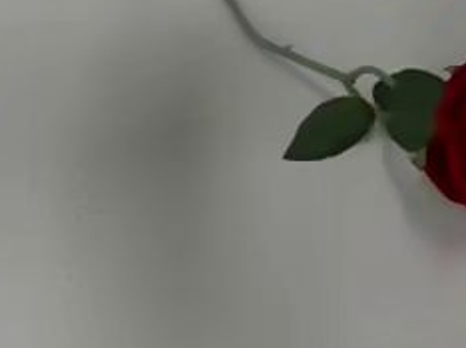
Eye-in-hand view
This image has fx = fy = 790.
The span of the serrated leaf at <331, 128> along its longest direction is 5.6 cm.
The picture puts the serrated leaf at <331, 128> at a depth of 45.9 cm.
